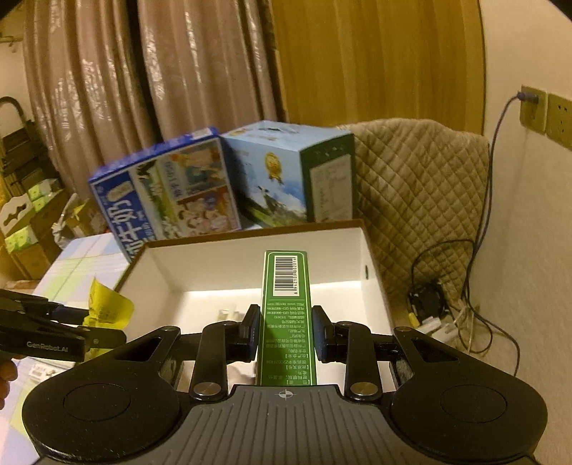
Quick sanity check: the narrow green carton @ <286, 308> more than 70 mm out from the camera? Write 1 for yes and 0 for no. 1
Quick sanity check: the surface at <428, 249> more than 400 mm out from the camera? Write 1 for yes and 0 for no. 1
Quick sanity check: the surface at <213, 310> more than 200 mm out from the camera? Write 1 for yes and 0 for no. 1
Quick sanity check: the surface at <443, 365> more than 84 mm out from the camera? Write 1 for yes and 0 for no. 0
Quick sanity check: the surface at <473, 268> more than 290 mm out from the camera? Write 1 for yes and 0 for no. 1
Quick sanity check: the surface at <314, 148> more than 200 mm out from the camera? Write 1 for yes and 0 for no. 1
